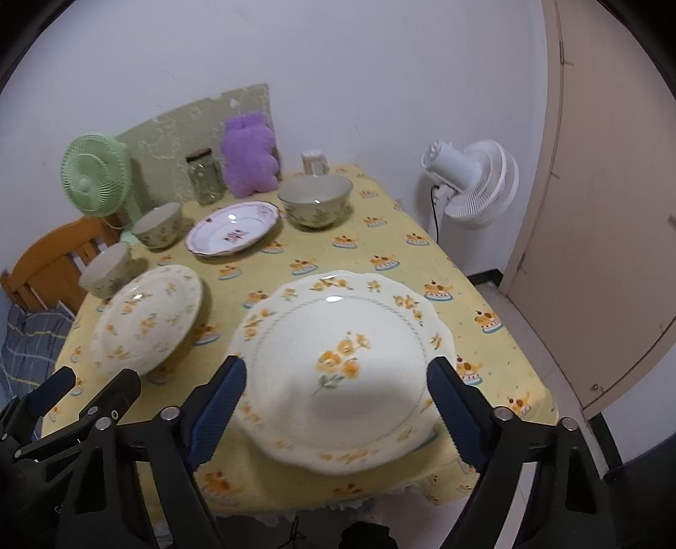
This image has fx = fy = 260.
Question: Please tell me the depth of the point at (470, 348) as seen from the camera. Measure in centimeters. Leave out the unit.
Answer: 25.0

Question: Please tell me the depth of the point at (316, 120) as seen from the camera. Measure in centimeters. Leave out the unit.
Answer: 59.8

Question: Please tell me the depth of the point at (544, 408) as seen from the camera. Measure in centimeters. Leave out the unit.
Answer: 19.3

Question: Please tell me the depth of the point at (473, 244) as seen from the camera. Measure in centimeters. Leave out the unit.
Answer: 106.9

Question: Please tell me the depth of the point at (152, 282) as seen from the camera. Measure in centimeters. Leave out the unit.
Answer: 33.9

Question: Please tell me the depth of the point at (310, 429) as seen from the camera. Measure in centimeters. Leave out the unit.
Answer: 19.9

